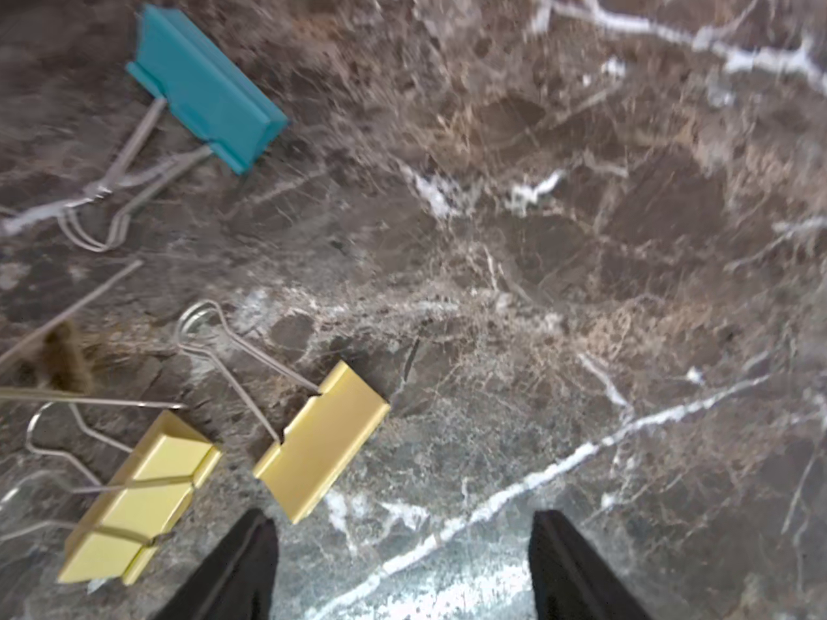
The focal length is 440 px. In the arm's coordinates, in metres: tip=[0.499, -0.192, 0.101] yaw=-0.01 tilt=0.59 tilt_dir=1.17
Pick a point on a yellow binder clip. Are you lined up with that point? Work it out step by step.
Yellow binder clip: pixel (306, 457)
Going straight down, the gripper lands at: (357, 446)
Gap right in the picture ≈ -0.019 m
Gap up in the picture ≈ -0.003 m
Picture right, in the arm's axes = (cos(yaw), sin(yaw)) = (cos(-0.01), sin(-0.01)) = (1.000, -0.010)
Picture up, in the arm's axes = (-sin(yaw), cos(yaw)) = (0.010, 1.000)
Move = gap right * picture right + gap up * picture up = -0.019 * (1.000, -0.010) + (-0.003) * (0.010, 1.000) = (-0.019, -0.003) m
Goal = tip + move = (0.499, -0.192) + (-0.019, -0.003) = (0.480, -0.195) m
Length of the move = sqrt((-0.019)^2 + (-0.003)^2) = 0.019 m
Lined up (within 0.02 m)? 0.019 < 0.02, so yes
